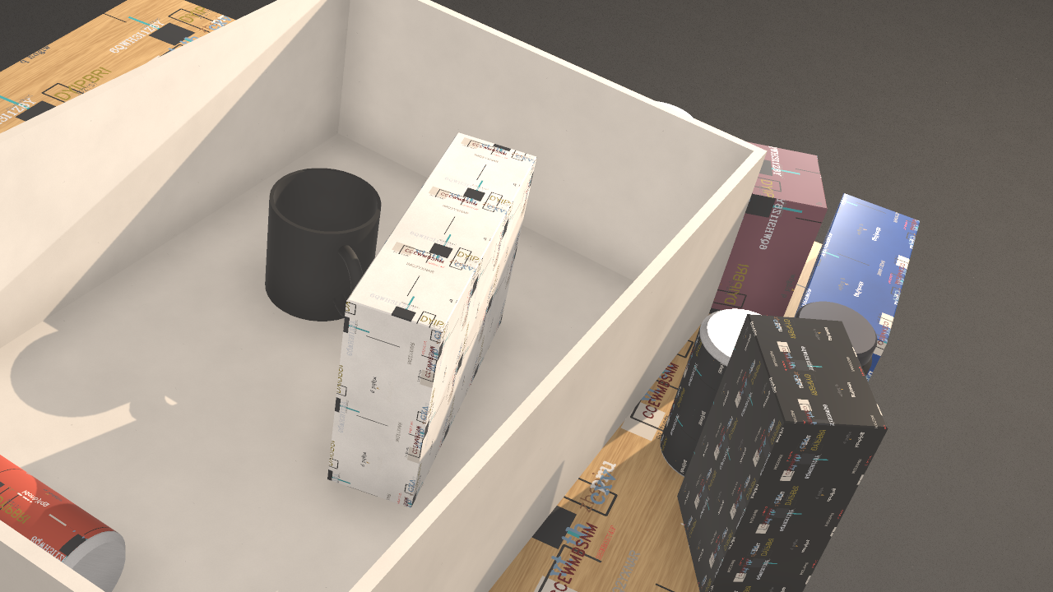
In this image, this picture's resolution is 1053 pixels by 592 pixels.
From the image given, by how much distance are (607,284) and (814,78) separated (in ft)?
7.432

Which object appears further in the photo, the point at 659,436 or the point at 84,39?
the point at 84,39

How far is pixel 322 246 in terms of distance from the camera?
2.987 feet

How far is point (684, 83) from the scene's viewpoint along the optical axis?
3008 mm

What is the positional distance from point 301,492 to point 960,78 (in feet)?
9.496

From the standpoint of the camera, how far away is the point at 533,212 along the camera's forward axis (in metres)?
1.088

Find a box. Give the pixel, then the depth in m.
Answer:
(774, 234), 0.998 m

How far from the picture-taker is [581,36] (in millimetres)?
3101

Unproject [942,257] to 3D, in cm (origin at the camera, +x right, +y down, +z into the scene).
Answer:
(89.0, -8.2, 261.7)

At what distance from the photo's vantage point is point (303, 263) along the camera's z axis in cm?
92.2

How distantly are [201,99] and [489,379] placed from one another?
0.313 m

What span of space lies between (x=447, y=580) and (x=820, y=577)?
1.317 meters

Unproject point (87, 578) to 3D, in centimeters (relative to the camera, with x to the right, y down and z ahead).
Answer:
(-25.1, 16.2, 70.0)

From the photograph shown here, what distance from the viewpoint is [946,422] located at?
7.253 feet

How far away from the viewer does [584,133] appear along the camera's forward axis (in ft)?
3.338

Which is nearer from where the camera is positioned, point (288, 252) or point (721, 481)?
point (721, 481)

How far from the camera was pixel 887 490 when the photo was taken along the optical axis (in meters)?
2.051

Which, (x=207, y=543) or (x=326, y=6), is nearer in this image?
(x=207, y=543)
